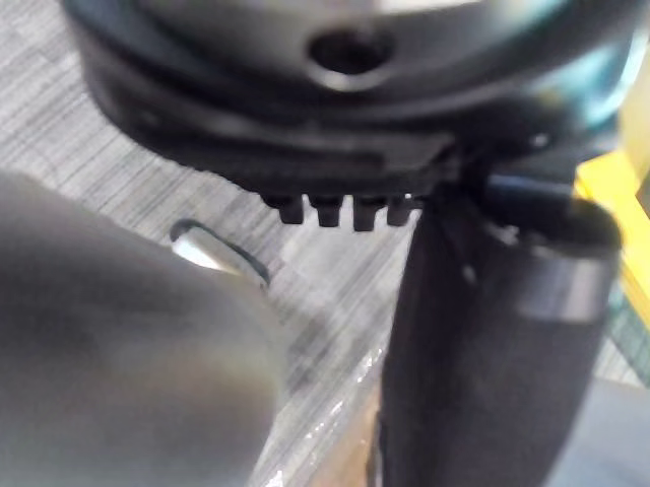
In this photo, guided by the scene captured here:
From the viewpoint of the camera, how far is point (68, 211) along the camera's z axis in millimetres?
65

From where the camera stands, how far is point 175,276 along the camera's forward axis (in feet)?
0.247

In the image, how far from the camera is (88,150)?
50.5 centimetres

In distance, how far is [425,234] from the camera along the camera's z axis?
6.1 cm

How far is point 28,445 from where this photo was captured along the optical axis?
0.064m

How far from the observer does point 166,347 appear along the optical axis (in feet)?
0.218

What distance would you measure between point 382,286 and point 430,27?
628 millimetres

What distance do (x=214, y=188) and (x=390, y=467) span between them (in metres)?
0.561

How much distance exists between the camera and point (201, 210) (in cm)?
54.4

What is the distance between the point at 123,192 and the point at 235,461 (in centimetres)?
57.2

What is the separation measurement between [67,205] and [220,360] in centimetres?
5.2

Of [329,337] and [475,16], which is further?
[329,337]

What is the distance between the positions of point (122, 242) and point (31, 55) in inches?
27.23

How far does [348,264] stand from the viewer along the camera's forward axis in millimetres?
626

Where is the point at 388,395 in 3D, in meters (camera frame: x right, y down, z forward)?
(0.011, 0.031, 0.070)

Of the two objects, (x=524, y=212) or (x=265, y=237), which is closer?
(x=524, y=212)

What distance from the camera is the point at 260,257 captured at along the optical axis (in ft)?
1.881

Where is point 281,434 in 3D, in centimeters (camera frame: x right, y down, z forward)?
(-11.4, 34.2, 60.6)

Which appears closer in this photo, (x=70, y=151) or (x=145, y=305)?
(x=145, y=305)

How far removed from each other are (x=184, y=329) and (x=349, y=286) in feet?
1.843

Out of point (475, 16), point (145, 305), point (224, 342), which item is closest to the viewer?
point (475, 16)

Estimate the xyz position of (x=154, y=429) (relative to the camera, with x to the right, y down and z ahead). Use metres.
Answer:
(-0.037, 0.034, 0.062)

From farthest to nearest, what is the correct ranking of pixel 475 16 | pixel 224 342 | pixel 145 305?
1. pixel 224 342
2. pixel 145 305
3. pixel 475 16
